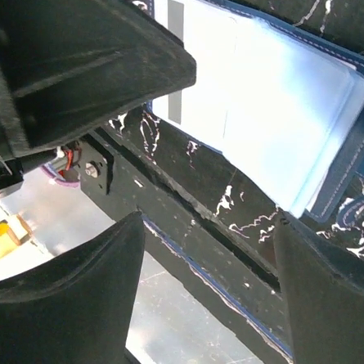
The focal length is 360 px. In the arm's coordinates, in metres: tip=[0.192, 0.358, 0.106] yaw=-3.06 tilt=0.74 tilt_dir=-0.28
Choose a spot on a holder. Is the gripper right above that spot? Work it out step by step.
Holder: at (274, 127)
Going straight down, the gripper lands at: (297, 143)
Gap right in the picture ≈ -0.016 m
Gap up in the picture ≈ 0.003 m
Picture right, in the arm's axes = (cos(yaw), sin(yaw)) = (cos(-3.06), sin(-3.06)) = (-0.997, -0.082)
Picture up, in the arm's axes = (-sin(yaw), cos(yaw)) = (0.082, -0.997)
Move = gap right × picture right + gap up × picture up = -0.016 × (-0.997, -0.082) + 0.003 × (0.082, -0.997) = (0.016, -0.002) m
Goal = tip + move = (0.192, 0.358) + (0.016, -0.002) = (0.208, 0.356) m
Length of the move = √(0.016² + (-0.002)²) = 0.016 m
Lined up (within 0.02 m)? 0.016 < 0.02, so yes
